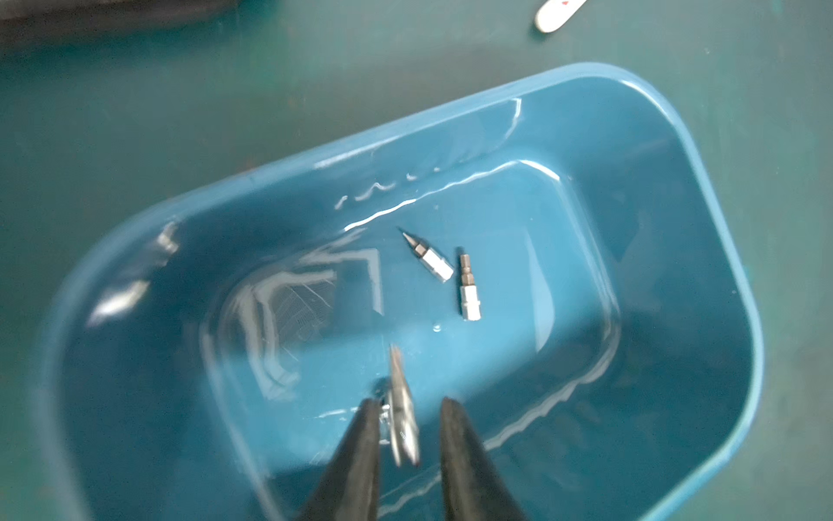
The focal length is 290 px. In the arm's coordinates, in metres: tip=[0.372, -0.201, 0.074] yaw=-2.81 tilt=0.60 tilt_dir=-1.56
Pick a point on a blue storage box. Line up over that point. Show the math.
Blue storage box: at (227, 319)
Spot straight below the gripper: (389, 369)
Error right in the picture ≈ -0.078 m
Error up in the picture ≈ 0.027 m
Picture right, in the arm's axes = (cos(yaw), sin(yaw)) = (cos(-2.81), sin(-2.81)) = (-0.946, -0.326)
Picture up, in the arm's axes = (-sin(yaw), cos(yaw)) = (0.326, -0.946)
Move = error right * picture right + error up * picture up = -0.078 * (-0.946, -0.326) + 0.027 * (0.326, -0.946) = (0.083, 0.000) m
New position = tip + move = (0.372, -0.201) + (0.083, 0.000) = (0.455, -0.201) m
Distance to move = sqrt(0.083^2 + 0.000^2) = 0.083 m
Lined up already (within 0.02 m)? 0.083 >= 0.02, so no
